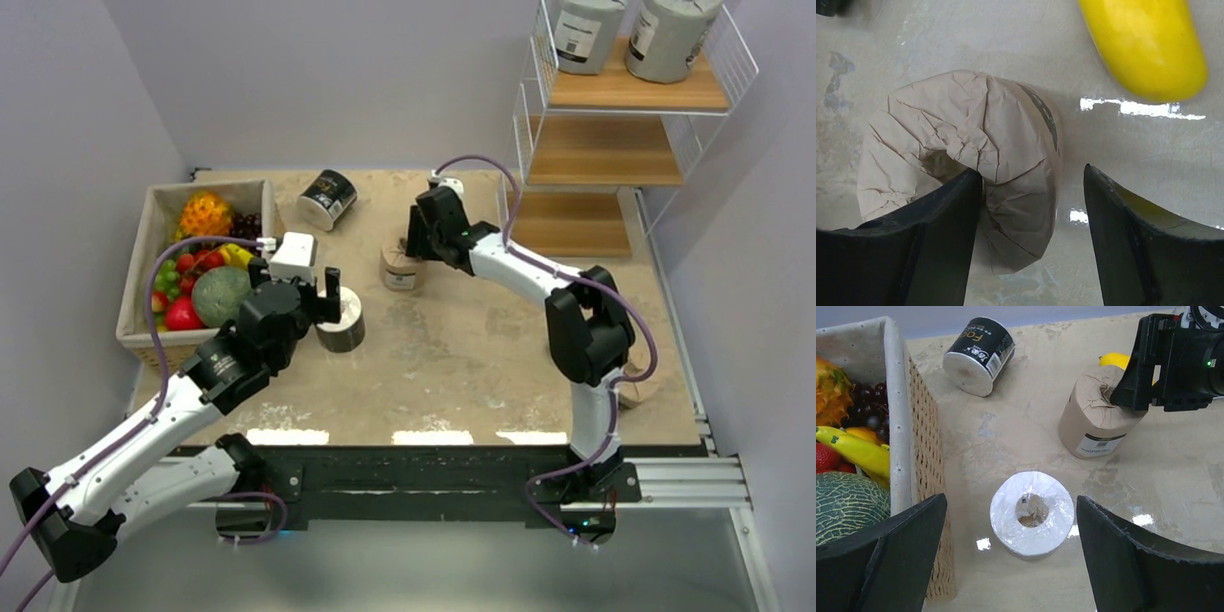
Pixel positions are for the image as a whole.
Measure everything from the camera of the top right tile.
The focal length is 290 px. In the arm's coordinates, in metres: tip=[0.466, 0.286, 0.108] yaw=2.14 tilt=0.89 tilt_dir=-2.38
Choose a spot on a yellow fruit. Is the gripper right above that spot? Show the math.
Yellow fruit: at (1137, 24)
Spot straight below the gripper: (1032, 172)
Offset right in the image ≈ 0.057 m
Offset up in the image ≈ 0.085 m
Image right, in the arm's axes = (cos(yaw), sin(yaw)) = (cos(2.14), sin(2.14)) = (-0.539, 0.842)
Image up, in the arm's axes = (-sin(yaw), cos(yaw)) = (-0.842, -0.539)
Move = offset right × image right + offset up × image up = 0.057 × (-0.539, 0.842) + 0.085 × (-0.842, -0.539) = (-0.102, 0.002) m
Target = tip + move = (0.466, 0.286) + (-0.102, 0.002) = (0.364, 0.288) m
Distance to move = √((-0.102)² + 0.002²) = 0.102 m
Lined up (within 0.02 m)? 0.102 ≥ 0.02, so no
